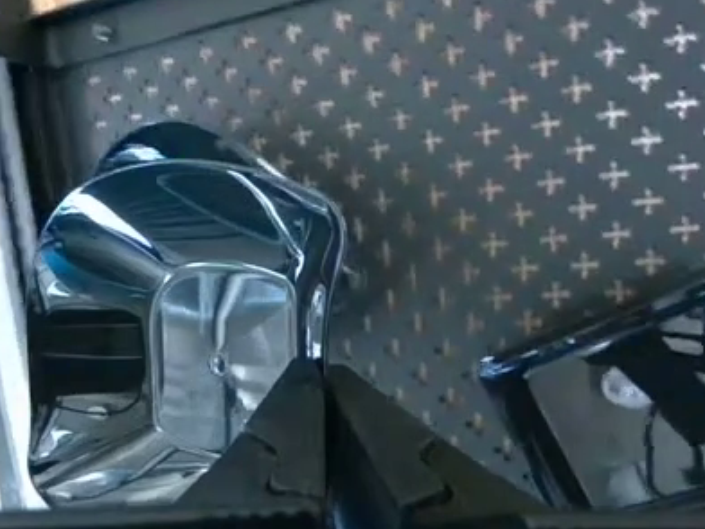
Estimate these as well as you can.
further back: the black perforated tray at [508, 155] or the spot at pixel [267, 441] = black perforated tray at [508, 155]
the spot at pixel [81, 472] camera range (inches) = 5.0
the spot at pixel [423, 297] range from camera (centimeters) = 18.6
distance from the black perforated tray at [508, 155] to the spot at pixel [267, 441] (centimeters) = 12.7
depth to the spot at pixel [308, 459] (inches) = 2.7
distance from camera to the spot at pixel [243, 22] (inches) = 7.4
